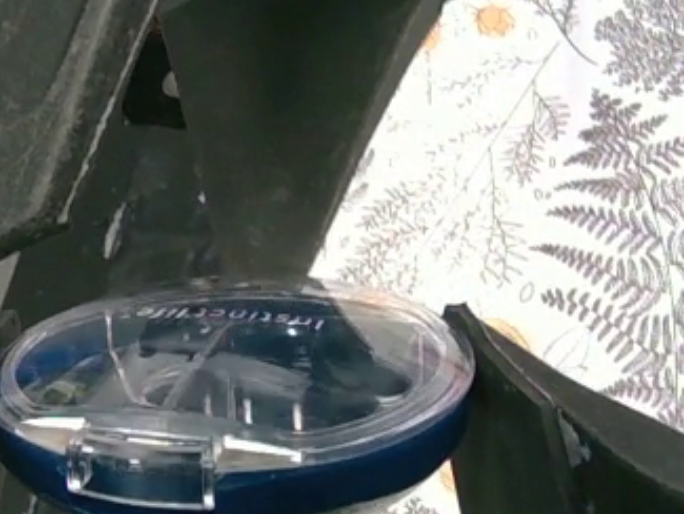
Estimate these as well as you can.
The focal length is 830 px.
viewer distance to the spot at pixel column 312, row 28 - 6.6in
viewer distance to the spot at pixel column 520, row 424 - 4.3in
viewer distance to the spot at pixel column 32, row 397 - 4.2in
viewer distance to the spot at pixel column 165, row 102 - 17.4in
